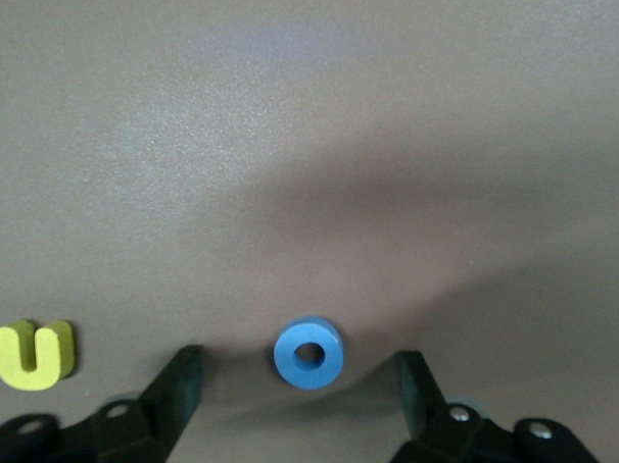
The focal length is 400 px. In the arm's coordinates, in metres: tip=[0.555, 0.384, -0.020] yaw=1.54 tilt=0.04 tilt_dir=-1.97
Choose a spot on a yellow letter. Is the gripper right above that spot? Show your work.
Yellow letter: pixel (35, 361)
Spot straight below the gripper: (303, 363)
Gap right in the image ≈ -0.098 m
Gap up in the image ≈ 0.010 m
Image right, in the arm's axes = (cos(yaw), sin(yaw)) = (cos(1.54), sin(1.54)) = (0.031, 1.000)
Image up, in the arm's axes = (-sin(yaw), cos(yaw)) = (-1.000, 0.031)
Move = gap right * image right + gap up * image up = -0.098 * (0.031, 1.000) + 0.010 * (-1.000, 0.031) = (-0.013, -0.098) m
Target = tip + move = (0.555, 0.384) + (-0.013, -0.098) = (0.542, 0.286) m
Length of the move = sqrt((-0.013)^2 + (-0.098)^2) = 0.099 m
Lined up (within 0.02 m)? 0.099 >= 0.02, so no
